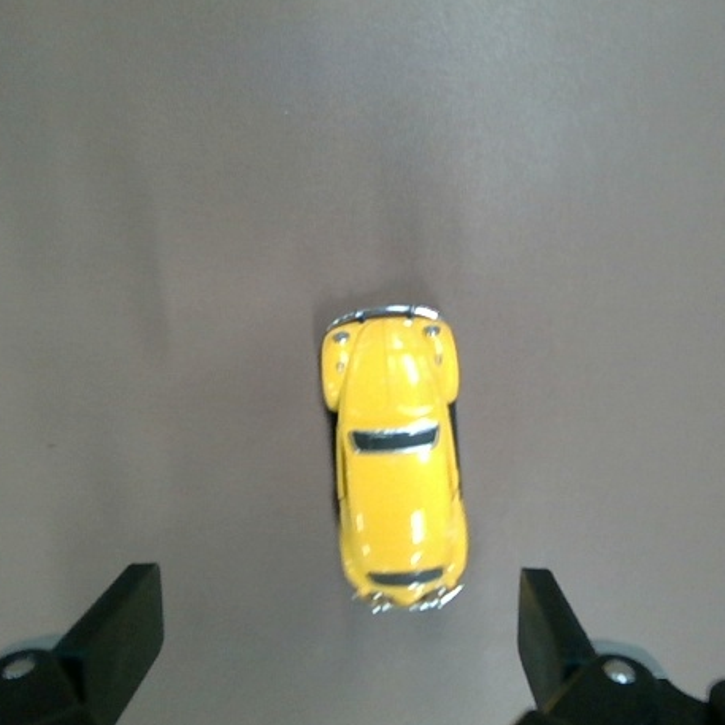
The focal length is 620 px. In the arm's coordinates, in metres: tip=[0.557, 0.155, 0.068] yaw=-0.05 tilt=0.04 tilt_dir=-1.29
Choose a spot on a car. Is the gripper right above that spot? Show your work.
Car: at (397, 473)
Where the gripper would land: (350, 519)
Error right in the picture ≈ 0.015 m
Error up in the picture ≈ 0.016 m
Picture right, in the arm's axes = (cos(yaw), sin(yaw)) = (cos(-0.05), sin(-0.05)) = (0.999, -0.050)
Picture up, in the arm's axes = (-sin(yaw), cos(yaw)) = (0.050, 0.999)
Move = error right × picture right + error up × picture up = 0.015 × (0.999, -0.050) + 0.016 × (0.050, 0.999) = (0.016, 0.015) m
New position = tip + move = (0.557, 0.155) + (0.016, 0.015) = (0.573, 0.170) m
Length of the move = √(0.016² + 0.015²) = 0.022 m
Lined up (within 0.02 m)? 0.022 ≥ 0.02, so no
